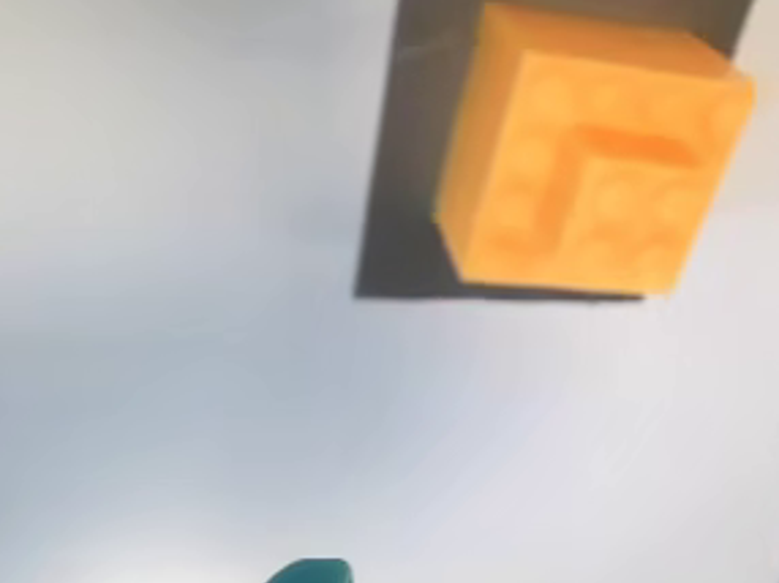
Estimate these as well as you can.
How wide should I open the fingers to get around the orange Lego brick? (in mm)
It measures about 35 mm.
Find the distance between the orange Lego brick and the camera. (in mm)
Depth: 112 mm.
